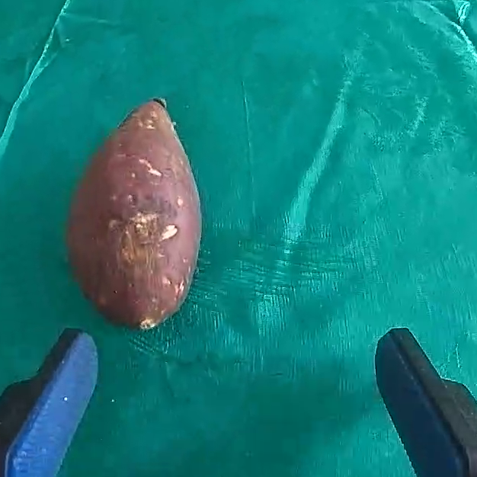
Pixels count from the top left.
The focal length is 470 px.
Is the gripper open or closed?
The gripper is open.

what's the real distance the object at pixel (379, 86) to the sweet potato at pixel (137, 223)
Just about 5.2 inches.

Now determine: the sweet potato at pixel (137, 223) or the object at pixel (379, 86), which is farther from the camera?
The object at pixel (379, 86) is more distant.

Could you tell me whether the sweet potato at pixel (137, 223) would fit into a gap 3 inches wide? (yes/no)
yes

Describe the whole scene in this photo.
A reddish-purple sweet potato with a few pale, scuffed patches lies on a wrinkled green cloth. Two gripper fingers, dark with blue surfaces, reach in from the lower left and lower right edges.

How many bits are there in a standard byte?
A standard byte has eight bits.

